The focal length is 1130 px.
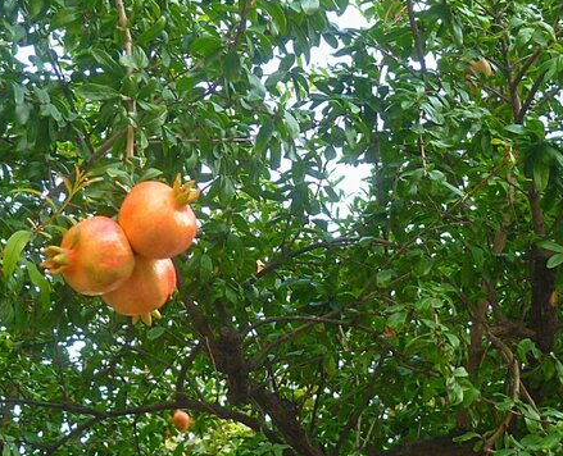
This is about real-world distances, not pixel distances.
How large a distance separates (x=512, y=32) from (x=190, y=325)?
4.66ft

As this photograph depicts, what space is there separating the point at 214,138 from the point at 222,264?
0.65 meters

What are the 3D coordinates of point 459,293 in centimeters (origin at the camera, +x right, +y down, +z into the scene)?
(51, 19, 322)

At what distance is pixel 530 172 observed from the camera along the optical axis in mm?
2881

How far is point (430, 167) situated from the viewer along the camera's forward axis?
295 cm

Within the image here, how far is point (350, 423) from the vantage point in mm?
3986

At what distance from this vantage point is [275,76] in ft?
7.90

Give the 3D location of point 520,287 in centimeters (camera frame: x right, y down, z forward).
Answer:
(85, 21, 398)

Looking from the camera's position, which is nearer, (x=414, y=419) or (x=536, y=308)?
(x=536, y=308)

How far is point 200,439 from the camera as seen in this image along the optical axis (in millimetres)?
5691

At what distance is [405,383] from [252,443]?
920 millimetres

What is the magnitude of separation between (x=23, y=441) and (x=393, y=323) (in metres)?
1.80

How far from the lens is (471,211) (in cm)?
316

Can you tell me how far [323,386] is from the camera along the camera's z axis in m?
4.11

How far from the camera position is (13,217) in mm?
2743

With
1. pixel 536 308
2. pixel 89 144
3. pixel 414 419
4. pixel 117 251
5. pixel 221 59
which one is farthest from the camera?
pixel 414 419

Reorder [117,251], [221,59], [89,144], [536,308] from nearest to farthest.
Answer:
[117,251] < [221,59] < [89,144] < [536,308]

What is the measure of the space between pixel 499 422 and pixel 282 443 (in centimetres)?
106

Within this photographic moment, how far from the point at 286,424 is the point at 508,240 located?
1031mm

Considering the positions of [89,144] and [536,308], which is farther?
[536,308]

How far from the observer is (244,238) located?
319 centimetres

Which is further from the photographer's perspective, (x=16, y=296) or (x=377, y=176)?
(x=377, y=176)

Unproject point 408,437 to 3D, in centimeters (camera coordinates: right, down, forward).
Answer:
(48, 80, 431)
